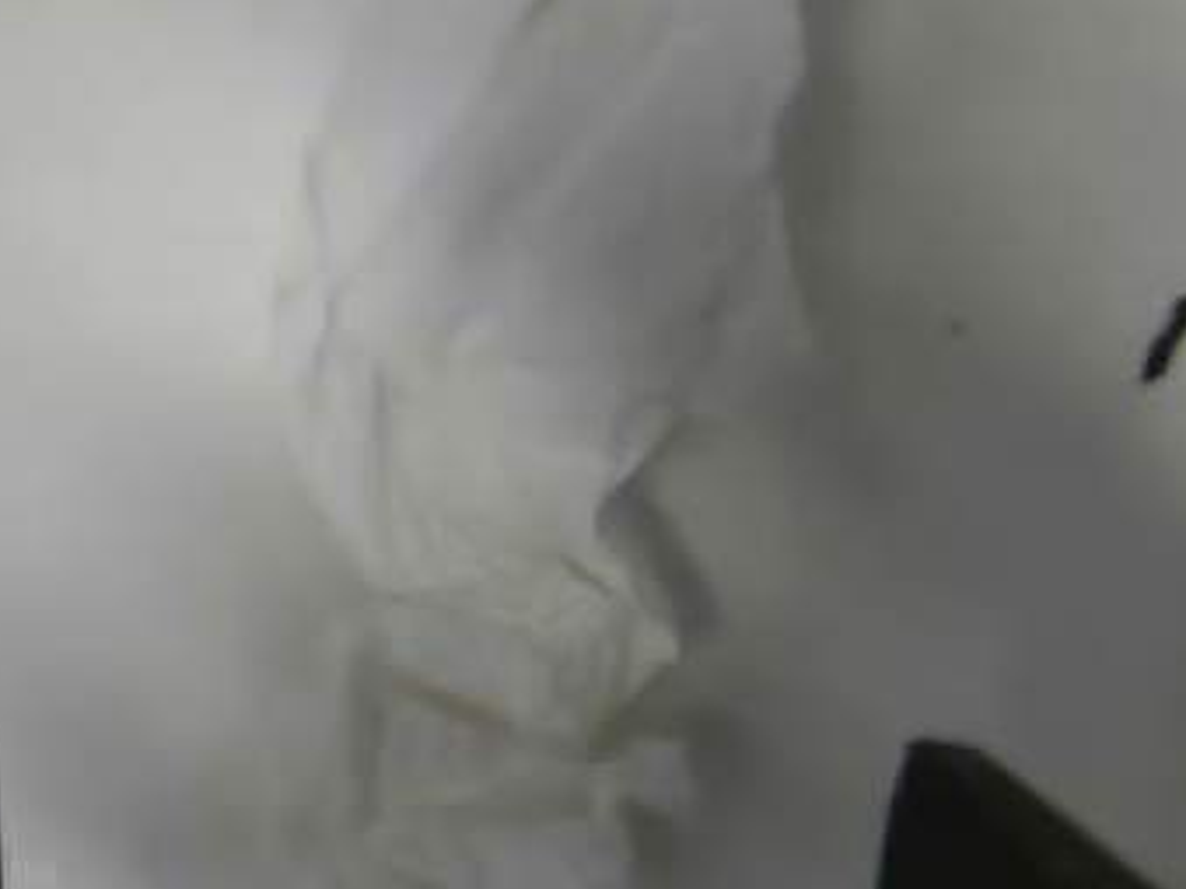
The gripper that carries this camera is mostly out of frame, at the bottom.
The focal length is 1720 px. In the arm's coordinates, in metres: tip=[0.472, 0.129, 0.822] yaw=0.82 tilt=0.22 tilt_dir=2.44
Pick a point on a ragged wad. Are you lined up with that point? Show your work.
Ragged wad: pixel (533, 509)
Going straight down, the gripper lands at: (422, 638)
Offset right in the image ≈ 0.011 m
Offset up in the image ≈ 0.013 m
Image right, in the arm's axes = (cos(yaw), sin(yaw)) = (cos(0.82), sin(0.82)) = (0.682, 0.731)
Image up, in the arm's axes = (-sin(yaw), cos(yaw)) = (-0.731, 0.682)
Move = offset right · image right + offset up · image up = 0.011 · (0.682, 0.731) + 0.013 · (-0.731, 0.682) = (-0.002, 0.017) m
Goal = tip + move = (0.472, 0.129) + (-0.002, 0.017) = (0.470, 0.146) m
Distance to move = √((-0.002)² + 0.017²) = 0.017 m
Lined up (within 0.02 m)? 0.017 < 0.02, so yes
